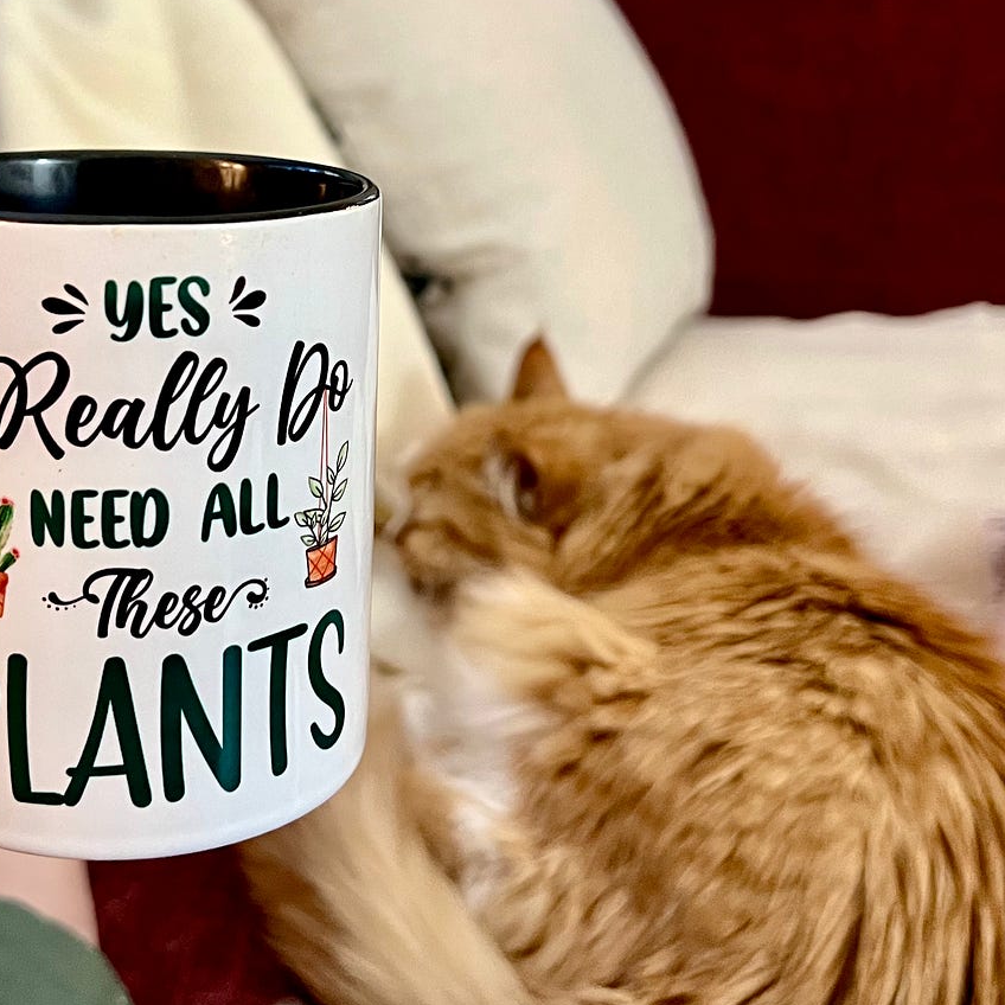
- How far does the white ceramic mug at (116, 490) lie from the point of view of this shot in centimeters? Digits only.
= 25.8
